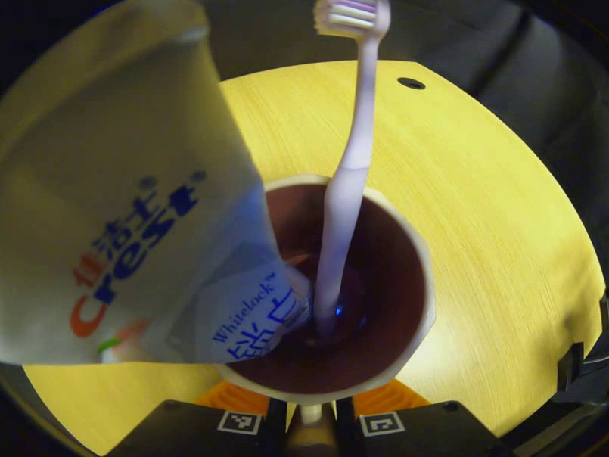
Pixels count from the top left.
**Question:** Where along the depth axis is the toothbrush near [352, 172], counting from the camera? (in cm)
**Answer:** 8.3 cm

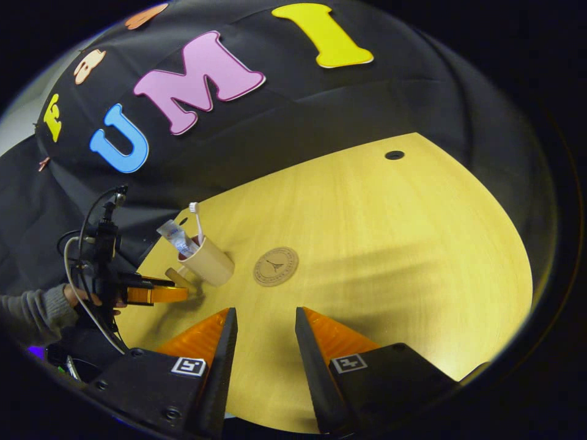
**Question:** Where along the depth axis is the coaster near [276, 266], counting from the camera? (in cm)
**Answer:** 33.5 cm

